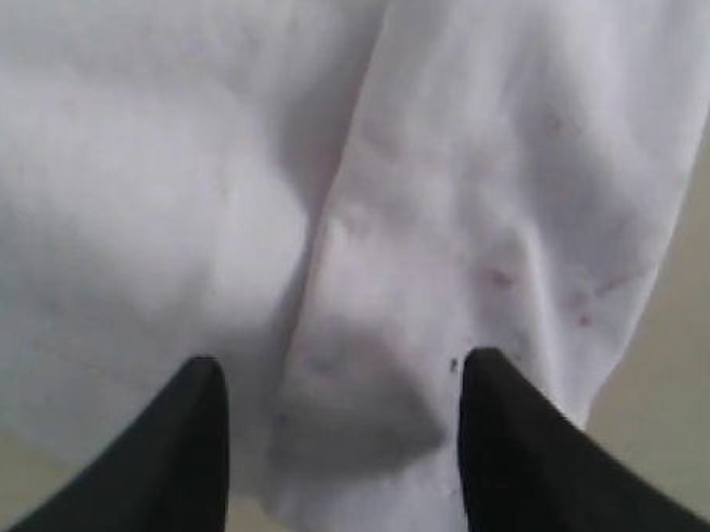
| distance camera to the surface at 520,436 (millimetres) | 93 |
| distance camera to the surface at 416,82 (millimetres) | 126 |
| distance camera to the T-shirt near 377,410 (millimetres) | 147 |
| distance camera to the surface at 159,195 (millimetres) | 139 |
| distance camera to the surface at 569,87 (millimetres) | 126 |
| distance camera to the surface at 496,452 (millimetres) | 101 |
| distance between the T-shirt near 377,410 and the surface at 205,109 (millimetres) | 63 |
